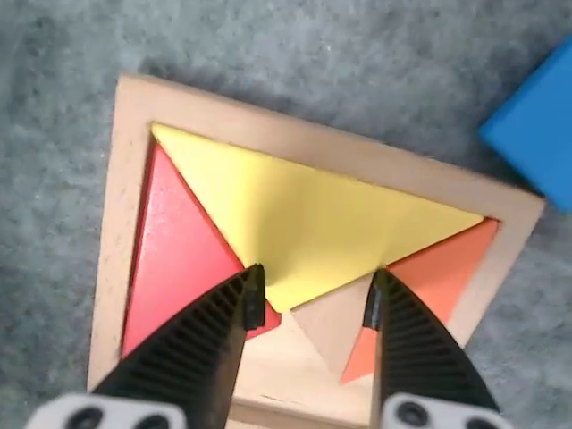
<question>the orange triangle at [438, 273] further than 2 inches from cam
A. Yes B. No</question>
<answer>A</answer>
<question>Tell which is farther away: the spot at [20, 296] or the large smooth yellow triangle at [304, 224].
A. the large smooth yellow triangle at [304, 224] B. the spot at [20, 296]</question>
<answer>B</answer>
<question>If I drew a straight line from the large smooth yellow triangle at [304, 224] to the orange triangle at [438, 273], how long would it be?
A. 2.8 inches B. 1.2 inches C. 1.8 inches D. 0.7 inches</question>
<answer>C</answer>
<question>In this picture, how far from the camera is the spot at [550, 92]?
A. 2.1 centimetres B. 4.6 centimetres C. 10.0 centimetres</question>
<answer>C</answer>
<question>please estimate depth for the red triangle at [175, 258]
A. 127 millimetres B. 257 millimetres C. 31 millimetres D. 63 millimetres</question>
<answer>A</answer>
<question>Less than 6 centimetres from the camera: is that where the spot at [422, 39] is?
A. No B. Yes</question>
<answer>A</answer>
